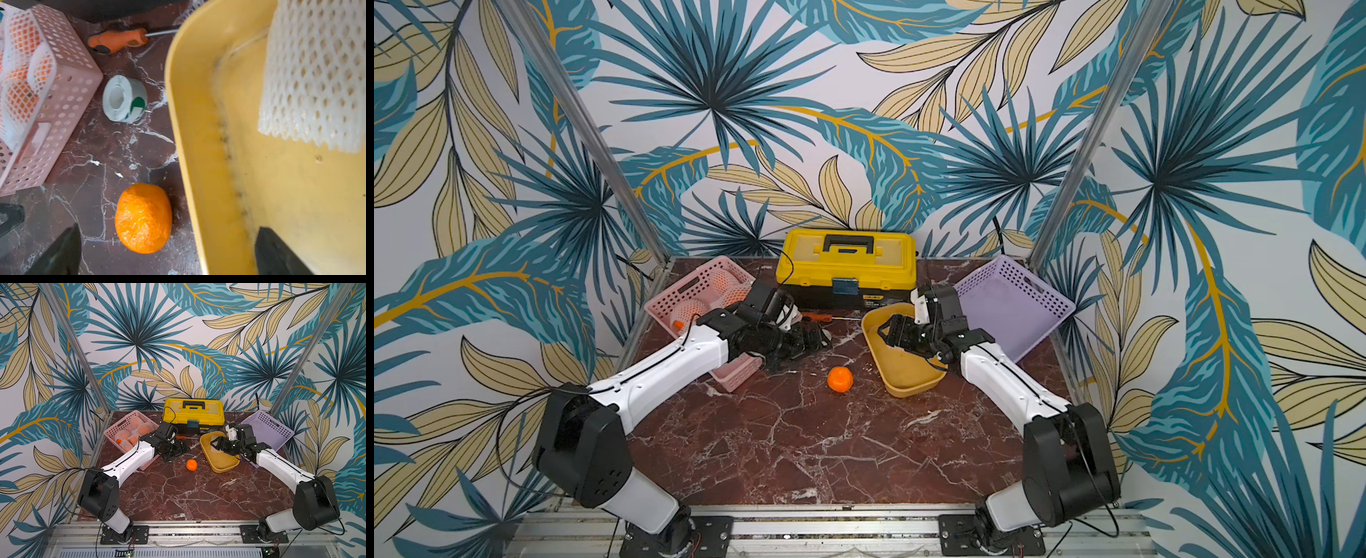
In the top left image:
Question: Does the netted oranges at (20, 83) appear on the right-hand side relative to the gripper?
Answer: no

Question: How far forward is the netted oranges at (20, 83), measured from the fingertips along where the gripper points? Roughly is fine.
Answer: In the gripper's forward direction, the gap from the tips to the netted oranges at (20, 83) measures 32 centimetres.

